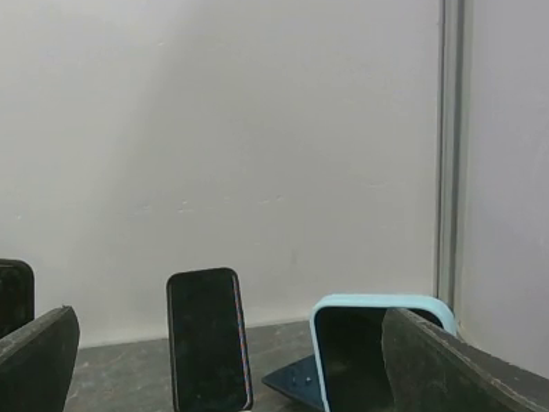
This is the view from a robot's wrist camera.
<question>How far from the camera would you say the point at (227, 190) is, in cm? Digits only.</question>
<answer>73.7</answer>
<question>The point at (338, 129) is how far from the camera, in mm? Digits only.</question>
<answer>726</answer>
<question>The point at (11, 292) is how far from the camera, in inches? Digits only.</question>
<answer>16.3</answer>
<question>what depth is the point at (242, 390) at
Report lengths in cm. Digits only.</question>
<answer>49.2</answer>
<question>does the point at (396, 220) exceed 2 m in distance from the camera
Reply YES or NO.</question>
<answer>NO</answer>
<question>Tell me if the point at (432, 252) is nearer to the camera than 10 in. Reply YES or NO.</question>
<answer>NO</answer>
